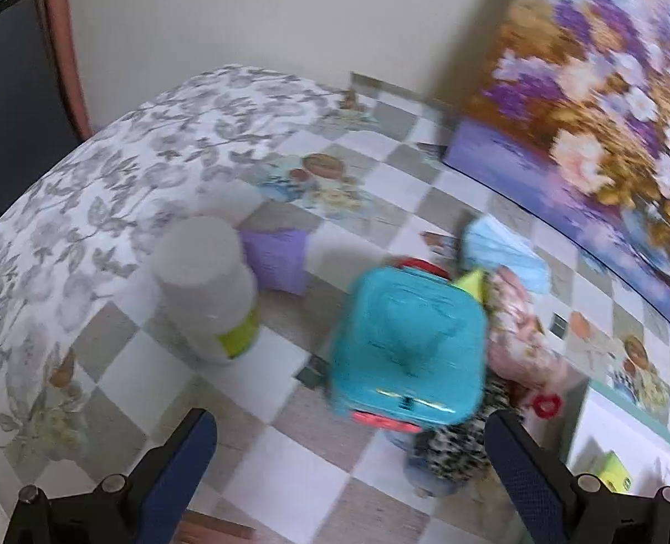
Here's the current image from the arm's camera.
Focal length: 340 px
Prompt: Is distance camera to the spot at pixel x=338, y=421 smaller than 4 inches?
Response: nope

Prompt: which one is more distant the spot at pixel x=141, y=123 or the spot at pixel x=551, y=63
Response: the spot at pixel x=141, y=123

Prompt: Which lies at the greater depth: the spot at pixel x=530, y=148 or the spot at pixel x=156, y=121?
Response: the spot at pixel x=156, y=121

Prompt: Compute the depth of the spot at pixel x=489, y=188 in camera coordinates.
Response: 15.6 inches

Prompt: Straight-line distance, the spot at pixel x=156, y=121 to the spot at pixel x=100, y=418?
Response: 16.9 inches

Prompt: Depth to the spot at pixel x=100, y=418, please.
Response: 7.8 inches

